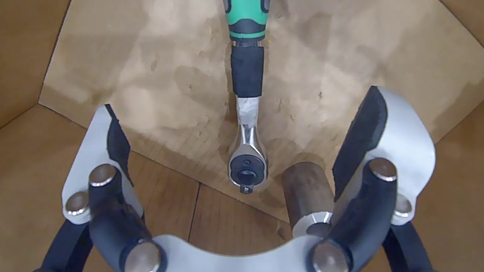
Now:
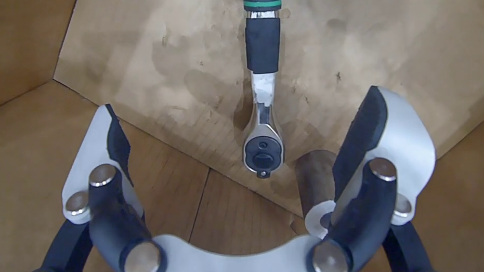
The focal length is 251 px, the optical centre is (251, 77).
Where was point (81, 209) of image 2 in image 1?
on the gripper
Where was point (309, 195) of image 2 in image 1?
[295, 207]
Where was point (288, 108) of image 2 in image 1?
[273, 126]
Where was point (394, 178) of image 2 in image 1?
on the gripper
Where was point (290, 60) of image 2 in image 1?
[275, 82]
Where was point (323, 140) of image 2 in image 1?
[305, 154]
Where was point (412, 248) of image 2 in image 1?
on the gripper
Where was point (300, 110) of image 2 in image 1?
[285, 127]
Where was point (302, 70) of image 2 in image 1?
[286, 91]
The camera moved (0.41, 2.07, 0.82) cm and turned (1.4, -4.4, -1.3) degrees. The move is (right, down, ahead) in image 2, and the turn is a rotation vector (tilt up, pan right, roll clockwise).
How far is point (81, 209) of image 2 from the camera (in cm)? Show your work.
In image 1: it moves with the camera, so can't triangulate
Depth ≈ 7.6 cm
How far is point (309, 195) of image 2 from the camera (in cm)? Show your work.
In image 1: (295, 207)
Lens distortion: small
Corrected for the turn = (295, 207) rotated by (-1.4, 4.4, 1.3) degrees = (313, 218)
Parallax in y = 218 - 195 = 23 px
Pixels from centre = 218 - 77 = 141 px
Depth = (focal length * move down - pixels from centre * move ahead) / parallax = (251 * 2.07 - 141 * 0.82) / 23 = (519.57 - 115.62) / 23 = 403.95 / 23 = 17.6 cm
